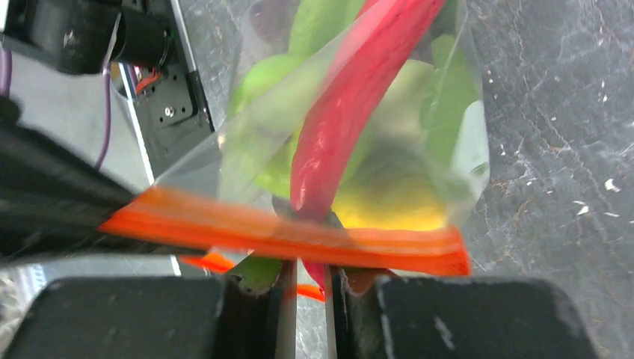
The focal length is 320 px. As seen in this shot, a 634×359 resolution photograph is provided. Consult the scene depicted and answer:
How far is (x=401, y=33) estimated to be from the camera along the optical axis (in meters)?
0.14

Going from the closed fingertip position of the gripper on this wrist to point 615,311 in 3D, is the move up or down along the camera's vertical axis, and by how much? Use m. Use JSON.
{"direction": "down", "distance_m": 0.086}

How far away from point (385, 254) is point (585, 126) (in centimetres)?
24.4

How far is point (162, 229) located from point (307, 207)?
0.06m

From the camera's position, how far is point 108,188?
0.09 meters

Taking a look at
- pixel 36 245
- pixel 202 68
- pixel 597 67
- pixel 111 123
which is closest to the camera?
pixel 36 245

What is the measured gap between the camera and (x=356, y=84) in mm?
137

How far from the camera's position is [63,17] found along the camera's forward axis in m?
0.27

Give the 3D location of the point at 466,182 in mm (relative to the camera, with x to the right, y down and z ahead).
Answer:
(131, 2, 279)

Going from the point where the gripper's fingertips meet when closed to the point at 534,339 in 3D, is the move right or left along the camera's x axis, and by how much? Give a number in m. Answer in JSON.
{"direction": "right", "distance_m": 0.022}

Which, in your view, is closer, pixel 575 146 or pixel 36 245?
pixel 36 245

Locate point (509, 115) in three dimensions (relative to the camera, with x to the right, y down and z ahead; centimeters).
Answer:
(15.9, -5.3, 26.2)

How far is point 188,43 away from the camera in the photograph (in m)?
0.38

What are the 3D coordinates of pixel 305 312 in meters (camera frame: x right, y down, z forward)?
(-0.012, 0.152, 0.371)

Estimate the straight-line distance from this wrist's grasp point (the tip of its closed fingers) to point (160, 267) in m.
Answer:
0.39

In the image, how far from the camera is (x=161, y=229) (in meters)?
0.09

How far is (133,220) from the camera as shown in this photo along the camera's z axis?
91mm

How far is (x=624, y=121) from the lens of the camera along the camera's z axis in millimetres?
234

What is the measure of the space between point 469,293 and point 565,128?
0.932 ft

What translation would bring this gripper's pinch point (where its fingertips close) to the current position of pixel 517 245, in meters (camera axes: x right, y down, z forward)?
(0.174, 0.039, 0.124)

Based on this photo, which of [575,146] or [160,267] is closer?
[575,146]

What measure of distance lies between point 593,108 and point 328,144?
23.0 centimetres

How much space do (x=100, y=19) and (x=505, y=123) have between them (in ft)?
1.20

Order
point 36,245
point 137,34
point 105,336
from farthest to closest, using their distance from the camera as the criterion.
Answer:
point 137,34 > point 36,245 > point 105,336

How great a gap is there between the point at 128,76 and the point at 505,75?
1.453ft

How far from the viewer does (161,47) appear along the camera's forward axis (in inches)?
14.78

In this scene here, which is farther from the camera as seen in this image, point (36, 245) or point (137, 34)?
point (137, 34)
